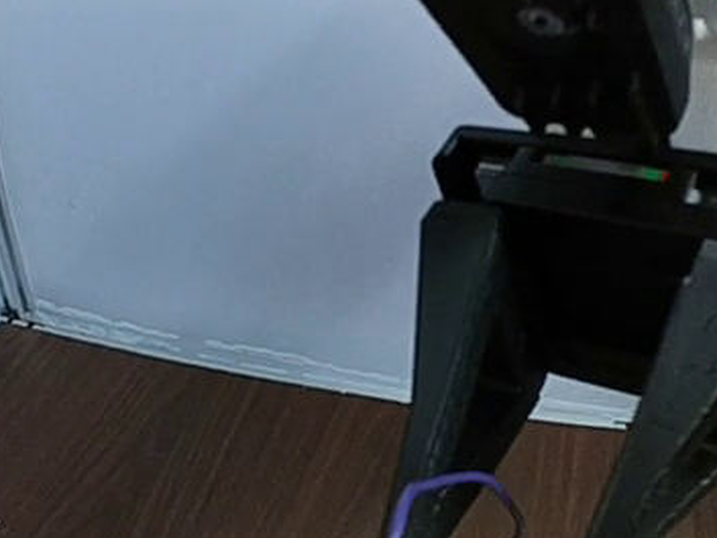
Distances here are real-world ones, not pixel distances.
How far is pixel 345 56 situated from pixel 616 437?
0.372m

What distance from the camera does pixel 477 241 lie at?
0.483 ft

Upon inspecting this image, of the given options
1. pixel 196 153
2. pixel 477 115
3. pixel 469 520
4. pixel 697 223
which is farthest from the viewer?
pixel 196 153

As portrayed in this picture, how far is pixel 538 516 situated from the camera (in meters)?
0.461

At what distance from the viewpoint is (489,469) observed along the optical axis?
16.7cm

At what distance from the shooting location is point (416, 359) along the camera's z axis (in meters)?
0.143

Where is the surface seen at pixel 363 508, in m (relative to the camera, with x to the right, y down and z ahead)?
(0.003, 0.171, 0.472)

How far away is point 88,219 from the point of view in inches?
25.01

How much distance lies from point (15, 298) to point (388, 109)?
0.471 metres

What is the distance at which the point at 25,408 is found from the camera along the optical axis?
55.0 cm

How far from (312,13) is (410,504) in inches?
16.86

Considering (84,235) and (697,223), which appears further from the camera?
(84,235)

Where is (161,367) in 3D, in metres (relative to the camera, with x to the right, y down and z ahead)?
(-0.179, 0.091, 0.607)

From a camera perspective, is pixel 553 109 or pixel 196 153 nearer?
pixel 553 109

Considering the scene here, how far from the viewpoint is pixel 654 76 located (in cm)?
10.5

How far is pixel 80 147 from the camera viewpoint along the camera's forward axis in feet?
1.959

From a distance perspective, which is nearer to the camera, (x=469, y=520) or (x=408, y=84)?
(x=469, y=520)

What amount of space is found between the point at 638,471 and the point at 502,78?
7.6cm

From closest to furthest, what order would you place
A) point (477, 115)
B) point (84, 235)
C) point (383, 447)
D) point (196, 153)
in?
1. point (477, 115)
2. point (383, 447)
3. point (196, 153)
4. point (84, 235)

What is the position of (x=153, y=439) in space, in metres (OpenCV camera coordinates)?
(-0.165, 0.138, 0.527)

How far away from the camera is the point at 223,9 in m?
0.499

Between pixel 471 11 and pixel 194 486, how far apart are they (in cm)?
46.0

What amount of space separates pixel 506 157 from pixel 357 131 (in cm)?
37.1
